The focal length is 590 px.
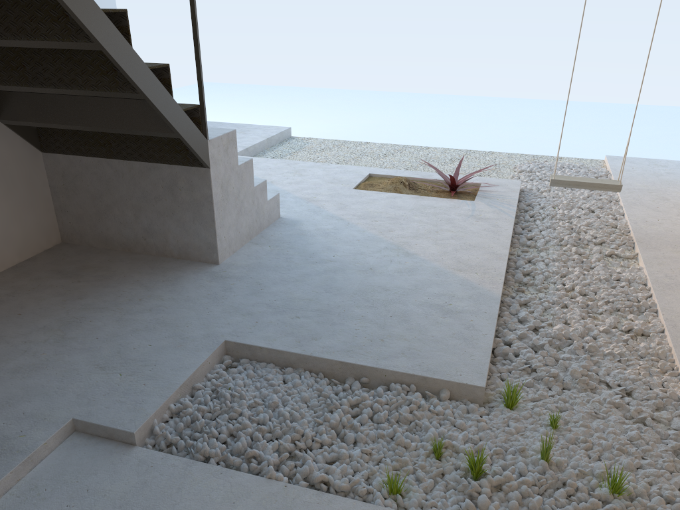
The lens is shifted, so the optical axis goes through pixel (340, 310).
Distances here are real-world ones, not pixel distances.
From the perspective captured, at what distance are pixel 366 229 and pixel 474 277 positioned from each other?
986 mm

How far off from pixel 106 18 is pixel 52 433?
1.62 metres

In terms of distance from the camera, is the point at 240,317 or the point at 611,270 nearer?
the point at 240,317

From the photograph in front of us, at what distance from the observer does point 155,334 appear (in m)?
2.78

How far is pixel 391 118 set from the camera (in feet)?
40.4

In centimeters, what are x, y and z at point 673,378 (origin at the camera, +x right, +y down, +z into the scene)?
(151, 31, 265)

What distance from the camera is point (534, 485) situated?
203 centimetres

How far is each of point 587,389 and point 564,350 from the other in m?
0.32

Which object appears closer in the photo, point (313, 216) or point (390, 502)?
point (390, 502)

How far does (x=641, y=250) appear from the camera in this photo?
156 inches

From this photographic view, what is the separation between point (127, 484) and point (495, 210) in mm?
3427

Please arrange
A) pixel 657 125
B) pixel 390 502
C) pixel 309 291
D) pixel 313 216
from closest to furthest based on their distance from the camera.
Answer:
pixel 390 502 < pixel 309 291 < pixel 313 216 < pixel 657 125

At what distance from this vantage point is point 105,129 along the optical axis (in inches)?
120

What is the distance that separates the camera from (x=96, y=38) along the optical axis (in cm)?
228

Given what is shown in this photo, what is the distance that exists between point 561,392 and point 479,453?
60cm

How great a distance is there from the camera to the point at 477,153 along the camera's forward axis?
670cm

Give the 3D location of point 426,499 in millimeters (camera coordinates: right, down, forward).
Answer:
(297, 646, 2009)

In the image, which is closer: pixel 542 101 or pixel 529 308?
pixel 529 308

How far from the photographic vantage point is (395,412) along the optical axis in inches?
94.4

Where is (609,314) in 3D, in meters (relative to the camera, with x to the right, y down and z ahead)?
(1.49, 0.02, 3.24)

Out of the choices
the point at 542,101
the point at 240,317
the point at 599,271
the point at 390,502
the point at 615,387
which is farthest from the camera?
the point at 542,101

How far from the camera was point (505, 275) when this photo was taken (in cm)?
355

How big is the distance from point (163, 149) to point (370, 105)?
11363mm
